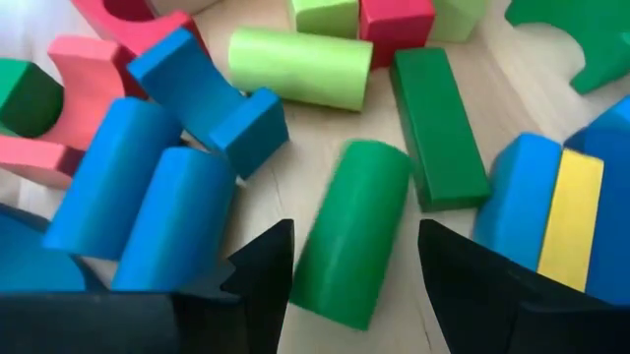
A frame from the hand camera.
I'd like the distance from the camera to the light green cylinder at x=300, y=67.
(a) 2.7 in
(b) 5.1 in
b
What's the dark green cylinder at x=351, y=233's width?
1.1 in.
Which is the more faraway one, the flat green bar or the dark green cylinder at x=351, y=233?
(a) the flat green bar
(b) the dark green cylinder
a
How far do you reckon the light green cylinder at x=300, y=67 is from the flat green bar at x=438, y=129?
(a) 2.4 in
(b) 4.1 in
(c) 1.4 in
a
